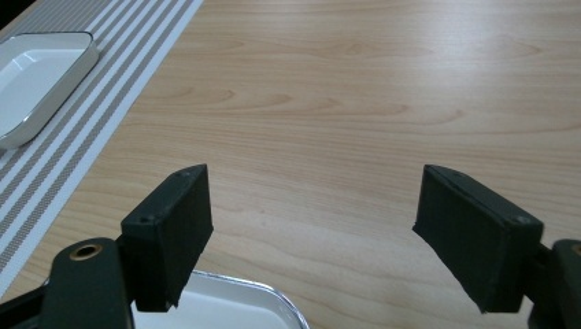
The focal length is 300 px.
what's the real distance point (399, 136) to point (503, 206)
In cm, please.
They're about 12.7cm apart.
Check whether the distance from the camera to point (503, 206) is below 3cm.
no
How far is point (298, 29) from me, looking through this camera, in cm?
I'd say 27.2cm.
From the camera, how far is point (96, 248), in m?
Somewhere near 0.065m.
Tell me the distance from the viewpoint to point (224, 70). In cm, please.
Approximately 26.3cm.
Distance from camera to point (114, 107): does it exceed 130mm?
yes
